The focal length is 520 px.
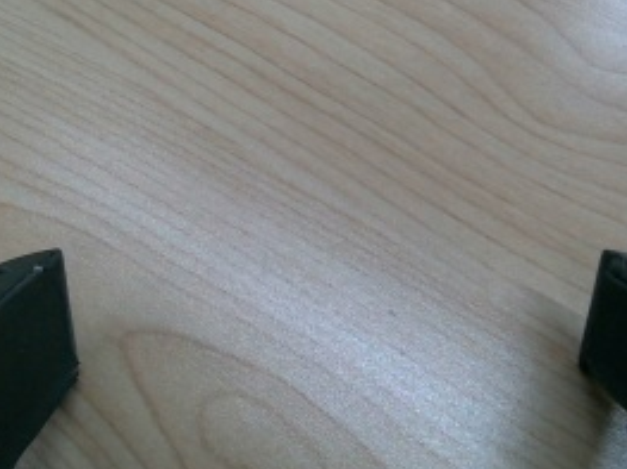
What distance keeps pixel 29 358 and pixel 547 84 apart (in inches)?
4.96

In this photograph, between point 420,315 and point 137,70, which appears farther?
point 137,70

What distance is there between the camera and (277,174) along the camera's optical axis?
115 millimetres

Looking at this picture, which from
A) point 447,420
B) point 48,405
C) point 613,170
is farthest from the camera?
point 613,170

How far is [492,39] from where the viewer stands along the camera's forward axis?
0.137 metres

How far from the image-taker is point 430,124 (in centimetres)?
12.3

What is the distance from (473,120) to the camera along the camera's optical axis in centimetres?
12.4

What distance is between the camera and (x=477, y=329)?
0.333 feet

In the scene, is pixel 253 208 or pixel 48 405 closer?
pixel 48 405

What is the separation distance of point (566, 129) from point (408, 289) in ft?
0.187

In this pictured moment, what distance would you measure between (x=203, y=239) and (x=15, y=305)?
0.045m

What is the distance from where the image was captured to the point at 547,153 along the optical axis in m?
0.121

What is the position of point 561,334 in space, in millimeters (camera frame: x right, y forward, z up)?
(47, 102, -19)

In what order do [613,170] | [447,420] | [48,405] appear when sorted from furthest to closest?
[613,170]
[447,420]
[48,405]

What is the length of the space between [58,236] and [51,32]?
0.061 meters

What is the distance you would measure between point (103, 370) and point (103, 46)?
0.272ft

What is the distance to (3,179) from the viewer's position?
0.110 m

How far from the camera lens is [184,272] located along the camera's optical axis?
0.103 m

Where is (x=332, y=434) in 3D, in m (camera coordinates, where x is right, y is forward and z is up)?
(0.003, 0.091, -0.035)

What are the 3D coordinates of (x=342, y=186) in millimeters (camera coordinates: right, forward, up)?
(6, 114, 10)

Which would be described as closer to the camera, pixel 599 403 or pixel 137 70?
pixel 599 403

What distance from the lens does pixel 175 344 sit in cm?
9.7
